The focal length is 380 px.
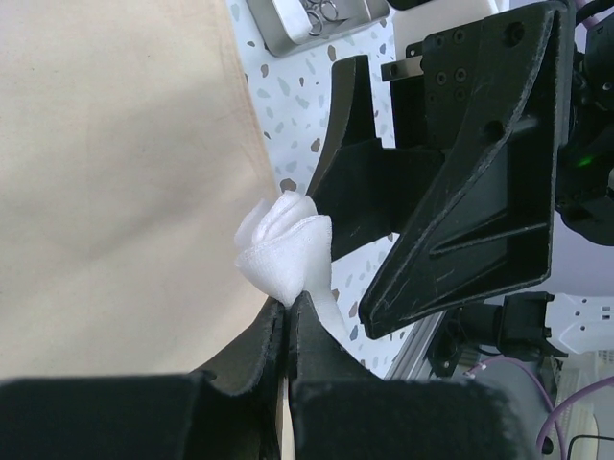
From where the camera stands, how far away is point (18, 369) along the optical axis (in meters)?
0.212

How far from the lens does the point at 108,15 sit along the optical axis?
25.4cm

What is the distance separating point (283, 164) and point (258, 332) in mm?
282

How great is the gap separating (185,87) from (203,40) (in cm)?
4.5

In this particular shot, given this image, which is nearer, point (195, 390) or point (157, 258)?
point (195, 390)

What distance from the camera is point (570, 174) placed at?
0.216m

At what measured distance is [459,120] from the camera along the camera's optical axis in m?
0.164

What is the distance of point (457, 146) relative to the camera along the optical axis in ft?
0.439

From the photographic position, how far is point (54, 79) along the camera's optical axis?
230mm

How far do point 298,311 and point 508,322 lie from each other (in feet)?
1.612

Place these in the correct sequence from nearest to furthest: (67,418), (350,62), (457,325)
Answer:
(67,418), (350,62), (457,325)

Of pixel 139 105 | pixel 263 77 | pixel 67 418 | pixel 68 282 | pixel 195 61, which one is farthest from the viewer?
pixel 263 77

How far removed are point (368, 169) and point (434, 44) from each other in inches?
2.64

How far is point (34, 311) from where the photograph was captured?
218 mm

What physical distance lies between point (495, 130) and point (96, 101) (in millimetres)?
244

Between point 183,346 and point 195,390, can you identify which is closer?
point 195,390

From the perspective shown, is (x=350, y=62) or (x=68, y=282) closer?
(x=350, y=62)

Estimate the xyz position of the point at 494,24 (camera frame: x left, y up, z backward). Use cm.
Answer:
(-6.2, 7.2, -12.7)

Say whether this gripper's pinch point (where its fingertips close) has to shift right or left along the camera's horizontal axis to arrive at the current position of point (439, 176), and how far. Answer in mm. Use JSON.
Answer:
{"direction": "right", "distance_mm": 54}

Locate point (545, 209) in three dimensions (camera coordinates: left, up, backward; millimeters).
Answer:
(-87, 9, -139)

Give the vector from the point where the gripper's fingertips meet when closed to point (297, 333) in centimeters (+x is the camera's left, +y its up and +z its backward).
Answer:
(-0.4, -0.2, 5.1)

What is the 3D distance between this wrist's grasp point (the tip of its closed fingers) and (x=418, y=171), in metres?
0.094

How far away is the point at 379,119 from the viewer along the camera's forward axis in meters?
0.481

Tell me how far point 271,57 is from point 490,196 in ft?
0.950

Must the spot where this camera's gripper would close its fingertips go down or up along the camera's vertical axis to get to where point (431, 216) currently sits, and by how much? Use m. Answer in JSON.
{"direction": "up", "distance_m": 0.030}

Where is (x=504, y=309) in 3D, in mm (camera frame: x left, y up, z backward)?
(-271, -108, -527)

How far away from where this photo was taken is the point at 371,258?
0.455 meters
